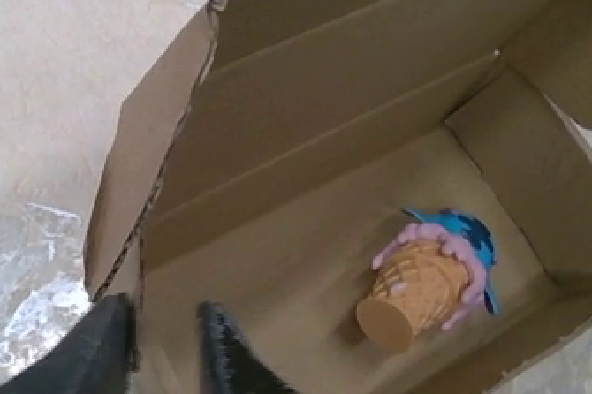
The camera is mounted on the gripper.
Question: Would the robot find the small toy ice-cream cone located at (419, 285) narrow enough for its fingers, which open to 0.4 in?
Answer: Nope.

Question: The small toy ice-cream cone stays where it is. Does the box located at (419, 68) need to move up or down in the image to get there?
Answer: Down.

